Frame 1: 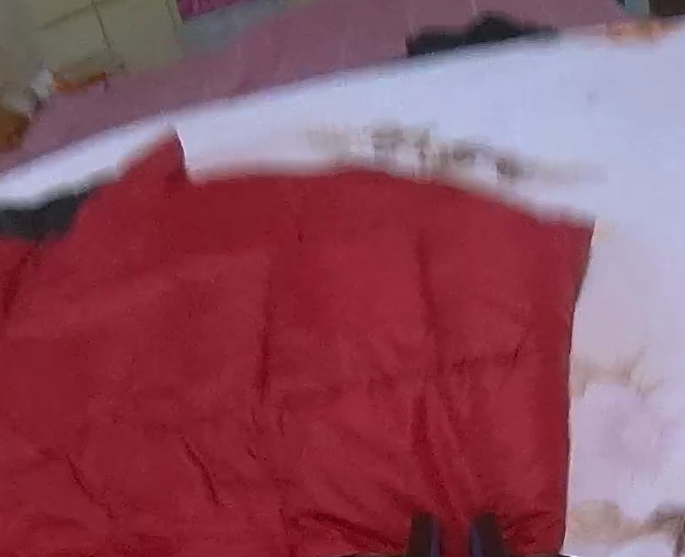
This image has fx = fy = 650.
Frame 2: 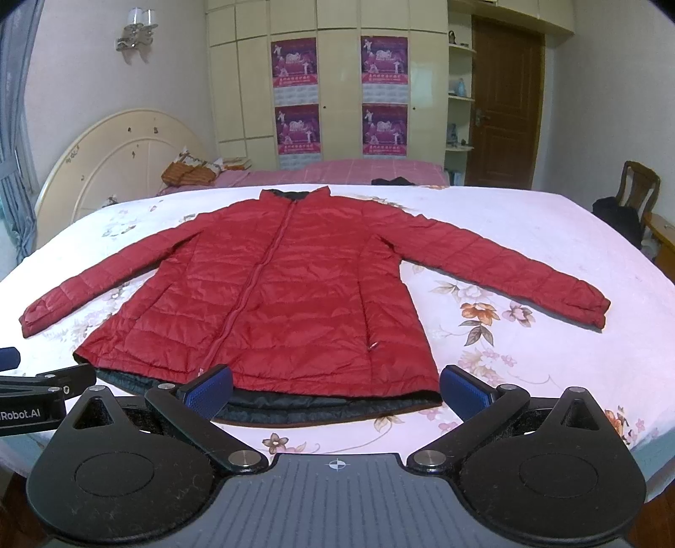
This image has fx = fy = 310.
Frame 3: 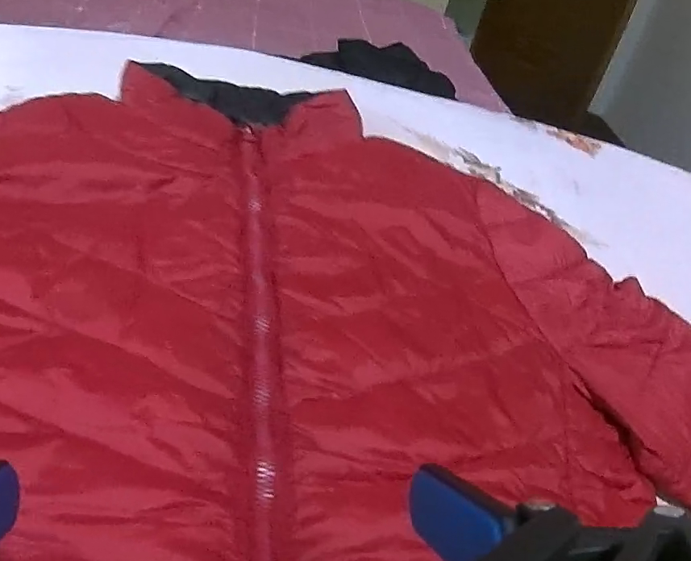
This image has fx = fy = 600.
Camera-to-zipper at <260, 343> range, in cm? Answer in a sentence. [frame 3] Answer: I'd say 27.7 cm.
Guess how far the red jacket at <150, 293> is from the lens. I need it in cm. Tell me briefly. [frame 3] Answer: 27.4 cm or so.
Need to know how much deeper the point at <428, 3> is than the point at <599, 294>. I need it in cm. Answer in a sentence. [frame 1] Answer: It's 130.7 cm farther away.
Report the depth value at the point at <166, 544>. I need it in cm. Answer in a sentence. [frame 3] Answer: That's 18.7 cm.
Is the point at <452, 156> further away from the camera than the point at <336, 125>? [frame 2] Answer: yes
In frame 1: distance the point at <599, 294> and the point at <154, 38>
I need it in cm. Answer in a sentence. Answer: I'd say 239.2 cm.
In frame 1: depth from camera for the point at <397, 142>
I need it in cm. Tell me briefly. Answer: About 38.8 cm from the camera.
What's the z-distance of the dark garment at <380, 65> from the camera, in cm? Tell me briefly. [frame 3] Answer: Roughly 112.5 cm.
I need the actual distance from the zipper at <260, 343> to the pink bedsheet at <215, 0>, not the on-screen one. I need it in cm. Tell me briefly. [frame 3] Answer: ~140.1 cm
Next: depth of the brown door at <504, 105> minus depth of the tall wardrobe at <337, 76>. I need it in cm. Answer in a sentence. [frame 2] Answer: The brown door at <504, 105> sits 30.7 cm further back.
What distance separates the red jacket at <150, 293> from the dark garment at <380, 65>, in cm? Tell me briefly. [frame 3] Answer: About 96.6 cm.
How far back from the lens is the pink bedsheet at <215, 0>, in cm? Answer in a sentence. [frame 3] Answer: The camera is 142.0 cm from the pink bedsheet at <215, 0>.
